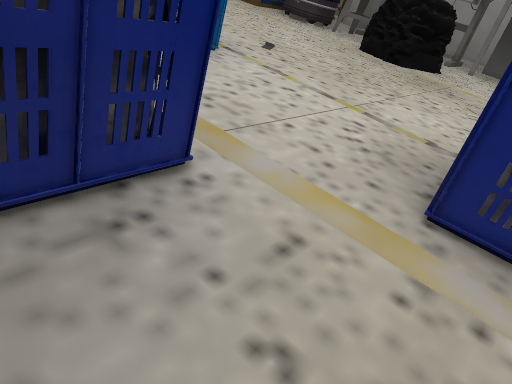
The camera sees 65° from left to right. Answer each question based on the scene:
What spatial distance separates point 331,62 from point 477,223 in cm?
159.4

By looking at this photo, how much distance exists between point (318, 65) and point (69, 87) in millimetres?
1660

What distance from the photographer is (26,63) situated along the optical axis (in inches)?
17.58

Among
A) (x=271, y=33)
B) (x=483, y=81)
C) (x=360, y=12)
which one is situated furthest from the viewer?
(x=360, y=12)

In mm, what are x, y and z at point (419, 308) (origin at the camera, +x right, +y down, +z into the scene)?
(232, 166, 567)

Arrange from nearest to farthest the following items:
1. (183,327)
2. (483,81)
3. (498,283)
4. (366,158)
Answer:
(183,327) → (498,283) → (366,158) → (483,81)

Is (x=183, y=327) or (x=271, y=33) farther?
(x=271, y=33)

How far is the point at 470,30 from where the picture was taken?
3.589m

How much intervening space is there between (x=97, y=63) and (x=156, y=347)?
0.354m

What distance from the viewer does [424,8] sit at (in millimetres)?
2619

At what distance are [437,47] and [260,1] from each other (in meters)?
1.763

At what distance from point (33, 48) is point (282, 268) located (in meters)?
0.409

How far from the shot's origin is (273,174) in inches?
31.85

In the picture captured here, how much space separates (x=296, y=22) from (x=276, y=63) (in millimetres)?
1950

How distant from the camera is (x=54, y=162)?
1.751 ft

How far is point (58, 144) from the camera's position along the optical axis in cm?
52.5

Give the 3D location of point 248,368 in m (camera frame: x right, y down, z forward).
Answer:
(-0.008, 0.182, 0.411)

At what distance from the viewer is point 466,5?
479.0 cm

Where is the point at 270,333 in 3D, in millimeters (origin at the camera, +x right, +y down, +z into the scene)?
(17, 162, 458)

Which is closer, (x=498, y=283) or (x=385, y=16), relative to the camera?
(x=498, y=283)

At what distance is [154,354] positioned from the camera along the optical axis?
397 millimetres

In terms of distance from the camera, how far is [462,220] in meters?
0.775

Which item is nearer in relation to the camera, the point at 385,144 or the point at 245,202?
the point at 245,202
